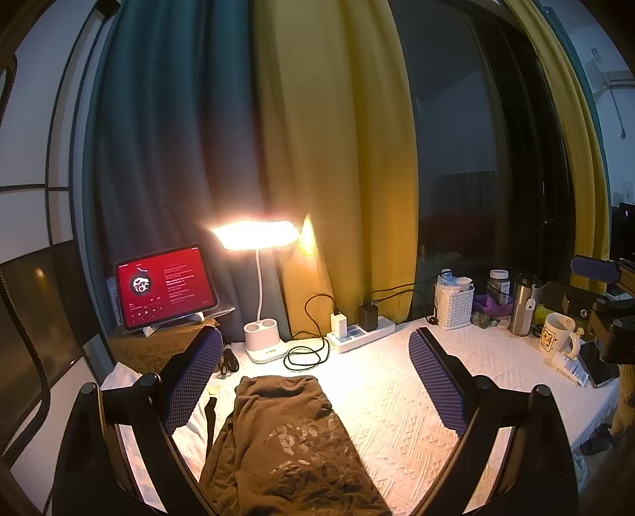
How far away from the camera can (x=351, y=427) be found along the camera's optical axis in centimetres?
35.2

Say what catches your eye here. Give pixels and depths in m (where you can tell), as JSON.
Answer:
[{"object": "lit desk lamp", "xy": [258, 238], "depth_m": 0.505}, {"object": "red-screened tablet", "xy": [165, 286], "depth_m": 0.491}, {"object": "white basket", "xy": [455, 304], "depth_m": 0.580}, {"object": "mug", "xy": [558, 337]}, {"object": "steel flask", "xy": [524, 304], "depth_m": 0.443}, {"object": "power strip", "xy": [359, 334], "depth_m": 0.620}]

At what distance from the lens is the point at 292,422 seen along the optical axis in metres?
0.35

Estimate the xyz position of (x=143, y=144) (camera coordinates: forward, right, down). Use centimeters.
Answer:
(46.0, -44.6, -30.8)

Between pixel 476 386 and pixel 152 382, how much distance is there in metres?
0.11

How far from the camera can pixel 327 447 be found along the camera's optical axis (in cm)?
29.2

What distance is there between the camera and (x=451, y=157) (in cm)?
77.4

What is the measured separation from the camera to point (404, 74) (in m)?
0.41

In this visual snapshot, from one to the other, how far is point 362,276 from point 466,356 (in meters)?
0.35

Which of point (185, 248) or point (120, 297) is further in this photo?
point (185, 248)

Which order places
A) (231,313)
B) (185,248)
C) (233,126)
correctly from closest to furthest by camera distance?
(233,126) → (185,248) → (231,313)

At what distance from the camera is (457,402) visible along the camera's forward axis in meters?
0.06

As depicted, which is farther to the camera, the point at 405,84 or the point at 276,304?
the point at 276,304

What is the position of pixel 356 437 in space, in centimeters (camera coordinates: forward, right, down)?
(33.0, 6.8, 29.1)

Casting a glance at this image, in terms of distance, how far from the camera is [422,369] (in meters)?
0.09

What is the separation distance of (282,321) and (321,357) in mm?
147

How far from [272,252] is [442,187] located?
2.093 feet

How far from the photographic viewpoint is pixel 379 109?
47.3cm
